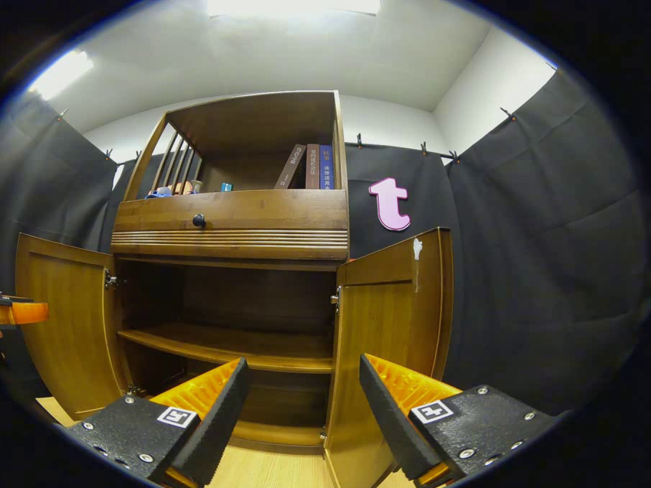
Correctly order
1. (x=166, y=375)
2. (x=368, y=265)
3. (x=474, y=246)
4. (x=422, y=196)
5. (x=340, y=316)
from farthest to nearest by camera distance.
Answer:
(x=422, y=196)
(x=474, y=246)
(x=166, y=375)
(x=340, y=316)
(x=368, y=265)

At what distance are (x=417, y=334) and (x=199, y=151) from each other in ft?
3.621

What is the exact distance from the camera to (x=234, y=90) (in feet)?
6.114

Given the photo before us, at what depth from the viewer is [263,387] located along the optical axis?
74.7 cm

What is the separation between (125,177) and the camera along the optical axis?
961 mm

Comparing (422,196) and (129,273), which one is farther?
(422,196)

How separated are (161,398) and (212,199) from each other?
1.483 ft

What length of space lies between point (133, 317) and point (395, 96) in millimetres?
3008

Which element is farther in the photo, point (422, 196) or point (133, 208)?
point (422, 196)

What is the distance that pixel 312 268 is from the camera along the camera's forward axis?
1.391ft

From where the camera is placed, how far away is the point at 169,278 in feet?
2.235

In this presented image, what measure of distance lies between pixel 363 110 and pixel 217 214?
7.471 feet

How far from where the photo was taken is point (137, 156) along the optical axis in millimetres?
1016

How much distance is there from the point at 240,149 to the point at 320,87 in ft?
6.141

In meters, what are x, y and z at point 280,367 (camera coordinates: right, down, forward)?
(-0.086, 0.285, 0.399)

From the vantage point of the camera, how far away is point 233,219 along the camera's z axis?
0.424 metres

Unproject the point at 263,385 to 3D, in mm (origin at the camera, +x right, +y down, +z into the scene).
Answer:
(-240, 657, 750)

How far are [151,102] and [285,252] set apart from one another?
3123 millimetres

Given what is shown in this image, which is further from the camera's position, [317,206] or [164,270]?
[164,270]

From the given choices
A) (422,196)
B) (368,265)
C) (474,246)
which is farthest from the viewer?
(422,196)

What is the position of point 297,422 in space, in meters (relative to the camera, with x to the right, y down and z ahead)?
(-0.068, 0.645, 0.518)

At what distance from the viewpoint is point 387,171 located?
3.756ft

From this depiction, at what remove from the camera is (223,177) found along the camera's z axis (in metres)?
0.895
